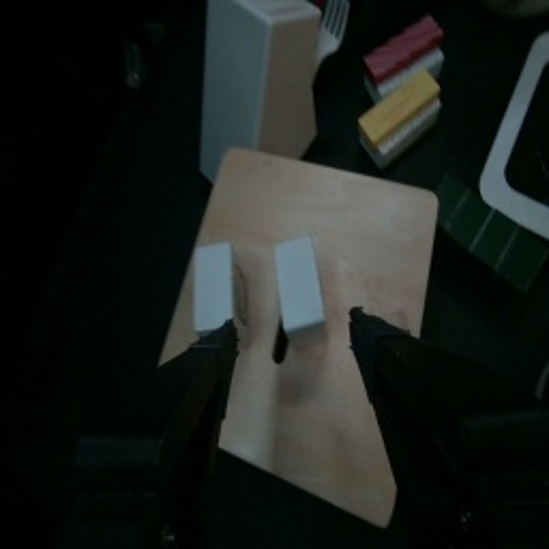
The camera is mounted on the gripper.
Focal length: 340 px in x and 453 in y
### I'd like the distance from the camera to point (136, 282).
Options: 4.6 cm | 33.4 cm | 8.9 cm | 17.2 cm
33.4 cm

### Distance, point (269, 421) to point (299, 247)?
Options: 4.2 cm | 7.2 cm
7.2 cm

### Between point (258, 494) and point (528, 37), which is nearer the lens?
Options: point (258, 494) | point (528, 37)
point (258, 494)

### depth of point (342, 490)
Options: 16.6 cm | 9.1 cm | 4.9 cm | 2.7 cm
16.6 cm

### Camera-to-point (269, 421) range?
Options: 6.3 cm | 3.7 cm | 18.1 cm | 10.7 cm
18.1 cm

### Is point (262, 352) more than 11 cm from where the picture was taken?
Options: No | Yes
Yes

### Compute the depth of point (299, 247) in camera coordinates.
Options: 16.7 cm | 79.9 cm | 175.1 cm | 36.5 cm
16.7 cm

### Let me check the distance from point (262, 352) to point (528, 37).
Options: 35.0 cm | 20.9 cm
35.0 cm

